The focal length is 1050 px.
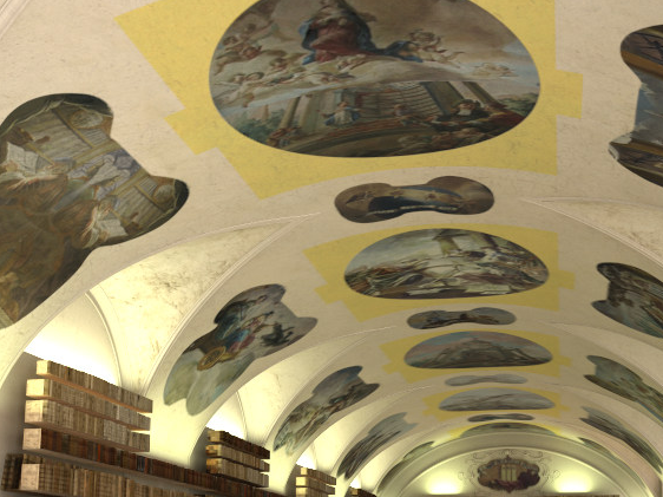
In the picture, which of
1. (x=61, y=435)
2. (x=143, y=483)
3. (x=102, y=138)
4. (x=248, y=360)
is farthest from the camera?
(x=248, y=360)

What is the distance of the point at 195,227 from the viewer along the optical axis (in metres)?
15.4

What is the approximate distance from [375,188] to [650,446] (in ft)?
63.9

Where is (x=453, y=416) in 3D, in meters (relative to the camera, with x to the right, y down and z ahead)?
(4.35, 5.96, 37.02)

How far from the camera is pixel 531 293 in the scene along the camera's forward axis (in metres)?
21.0

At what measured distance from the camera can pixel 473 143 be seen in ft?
46.2

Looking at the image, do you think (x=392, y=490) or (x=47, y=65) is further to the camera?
(x=392, y=490)

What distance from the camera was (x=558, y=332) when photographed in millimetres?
23752

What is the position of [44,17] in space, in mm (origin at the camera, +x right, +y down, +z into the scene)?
(-2740, -2194, 10111)

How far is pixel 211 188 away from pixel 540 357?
1476cm

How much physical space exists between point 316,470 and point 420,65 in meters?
20.2

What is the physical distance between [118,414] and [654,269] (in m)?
8.88

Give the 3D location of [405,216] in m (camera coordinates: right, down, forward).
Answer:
(1.19, -0.51, 17.06)

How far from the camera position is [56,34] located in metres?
10.4

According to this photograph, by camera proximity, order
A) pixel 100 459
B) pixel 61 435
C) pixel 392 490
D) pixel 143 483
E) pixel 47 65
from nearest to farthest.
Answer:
pixel 47 65
pixel 61 435
pixel 100 459
pixel 143 483
pixel 392 490

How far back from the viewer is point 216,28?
36.4ft

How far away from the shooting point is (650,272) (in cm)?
1693

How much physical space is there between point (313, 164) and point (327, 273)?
4.79 meters

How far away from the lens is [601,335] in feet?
76.0

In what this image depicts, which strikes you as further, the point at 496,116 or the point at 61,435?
the point at 61,435

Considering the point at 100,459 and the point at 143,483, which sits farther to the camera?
the point at 143,483

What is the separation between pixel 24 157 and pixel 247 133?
2901 millimetres

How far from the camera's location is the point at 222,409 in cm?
2414
